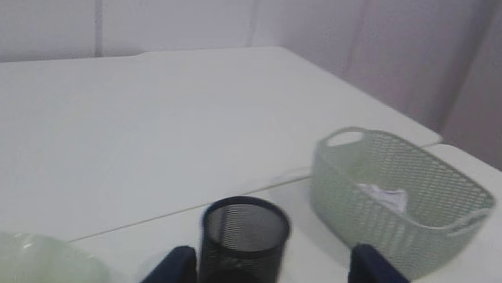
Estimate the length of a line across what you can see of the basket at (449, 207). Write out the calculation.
Actual size ≈ 20.0 cm
Edge pixels: (315, 159), (467, 242)
Apparent size = √((467 − 315)² + (242 − 159)²) = 173 px
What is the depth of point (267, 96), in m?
0.941
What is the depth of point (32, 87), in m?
0.817
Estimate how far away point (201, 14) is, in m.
1.098
